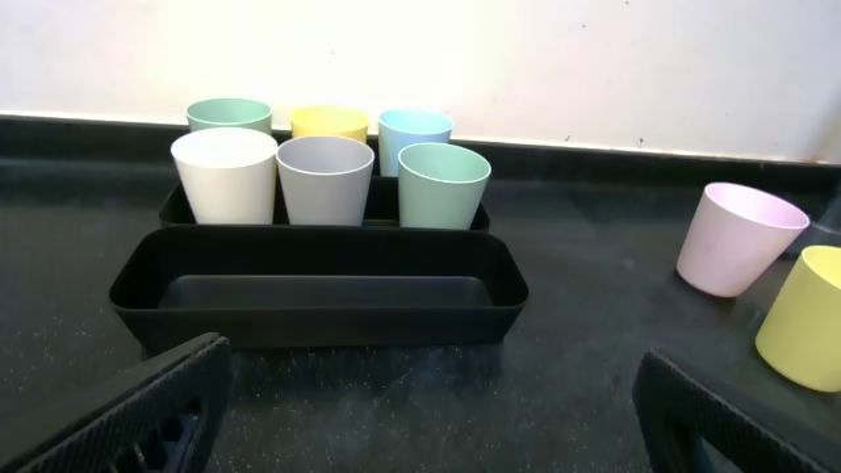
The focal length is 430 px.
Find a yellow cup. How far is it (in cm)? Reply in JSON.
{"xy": [798, 337], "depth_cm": 29.0}
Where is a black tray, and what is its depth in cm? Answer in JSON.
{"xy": [276, 287], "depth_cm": 32.4}
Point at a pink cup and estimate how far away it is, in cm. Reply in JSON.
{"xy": [749, 224], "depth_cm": 33.2}
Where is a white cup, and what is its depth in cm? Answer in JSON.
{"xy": [224, 155], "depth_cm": 34.8}
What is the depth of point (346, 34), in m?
0.43
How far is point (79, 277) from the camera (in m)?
0.31
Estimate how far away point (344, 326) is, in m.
0.26
